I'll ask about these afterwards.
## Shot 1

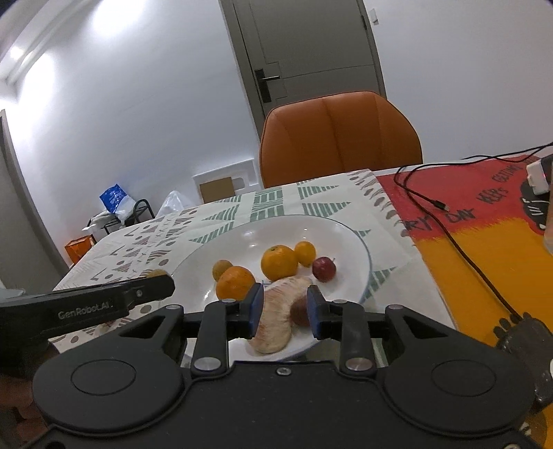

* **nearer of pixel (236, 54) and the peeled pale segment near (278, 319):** The peeled pale segment near (278, 319).
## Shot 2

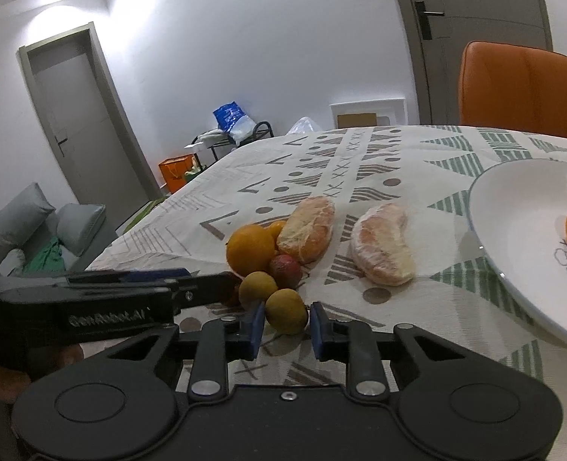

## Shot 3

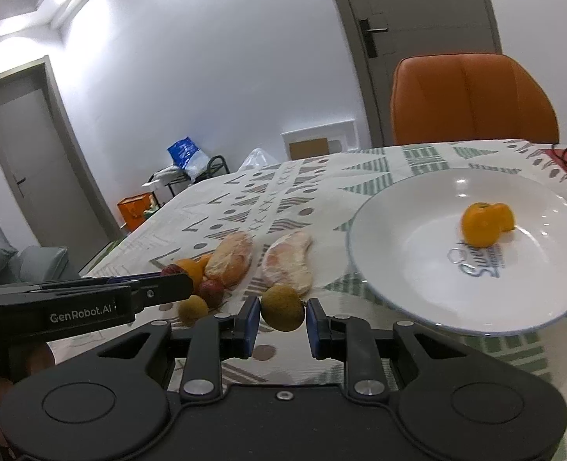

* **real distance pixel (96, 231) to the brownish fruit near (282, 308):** 114.9 inches.
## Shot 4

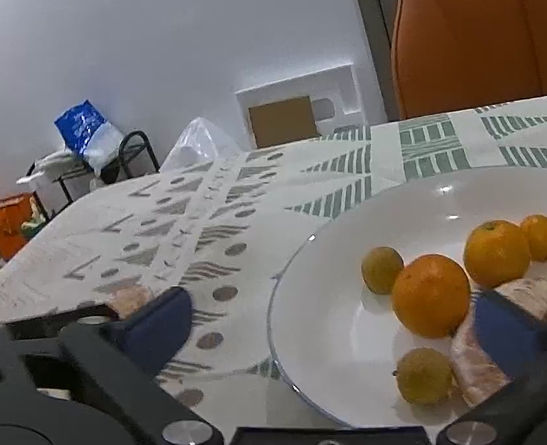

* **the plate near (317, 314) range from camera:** 10.1 inches.
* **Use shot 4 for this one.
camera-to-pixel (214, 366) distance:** 10.9 inches.
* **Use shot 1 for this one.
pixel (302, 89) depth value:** 57.1 inches.
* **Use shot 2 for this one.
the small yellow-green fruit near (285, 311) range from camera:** 5.3 inches.
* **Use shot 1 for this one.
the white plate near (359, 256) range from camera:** 8.7 inches.
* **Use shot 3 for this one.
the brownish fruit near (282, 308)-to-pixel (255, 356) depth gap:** 2.4 inches.
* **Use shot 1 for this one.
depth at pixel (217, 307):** 3.5 inches.
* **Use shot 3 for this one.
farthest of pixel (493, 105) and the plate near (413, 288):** Pixel (493, 105).
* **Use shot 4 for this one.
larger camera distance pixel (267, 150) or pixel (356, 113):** Pixel (356, 113).
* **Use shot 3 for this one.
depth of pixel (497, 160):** 12.6 inches.
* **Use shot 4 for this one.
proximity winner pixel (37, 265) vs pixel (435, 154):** Pixel (435, 154).
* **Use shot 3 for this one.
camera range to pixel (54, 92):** 69.0 inches.
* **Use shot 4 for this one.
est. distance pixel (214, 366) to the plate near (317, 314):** 2.8 inches.
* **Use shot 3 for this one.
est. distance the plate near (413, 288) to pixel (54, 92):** 115.3 inches.
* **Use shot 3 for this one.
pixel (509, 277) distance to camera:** 6.6 inches.
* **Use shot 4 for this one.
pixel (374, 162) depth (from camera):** 17.0 inches.
